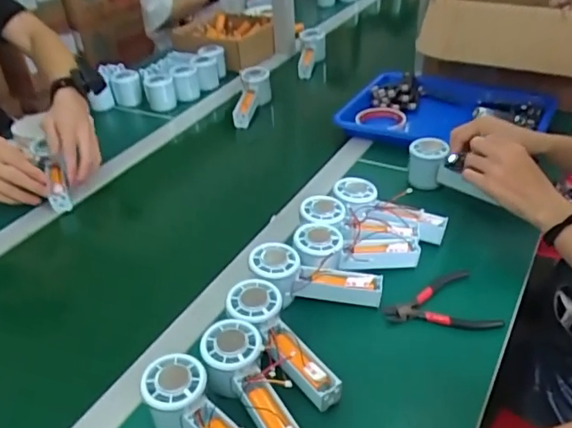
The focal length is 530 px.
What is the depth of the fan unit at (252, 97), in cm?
101.6
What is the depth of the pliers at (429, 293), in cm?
59.4
